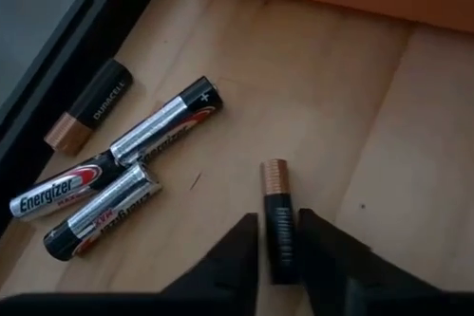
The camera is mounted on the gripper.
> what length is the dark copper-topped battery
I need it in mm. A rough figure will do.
I make the dark copper-topped battery about 41 millimeters.
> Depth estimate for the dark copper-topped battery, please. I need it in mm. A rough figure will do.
Somewhere near 101 millimeters.
